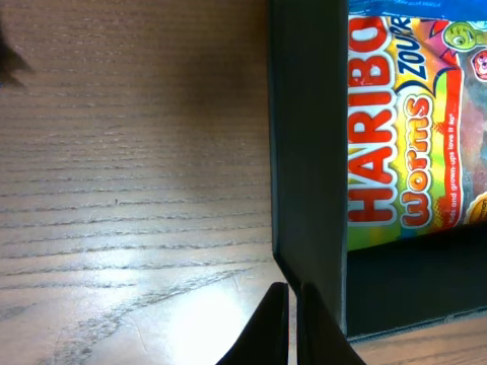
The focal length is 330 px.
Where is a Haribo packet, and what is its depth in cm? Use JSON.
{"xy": [472, 90], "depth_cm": 17.0}
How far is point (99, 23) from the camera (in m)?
0.14
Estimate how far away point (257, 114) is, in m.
0.17
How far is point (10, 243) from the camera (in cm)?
14.7
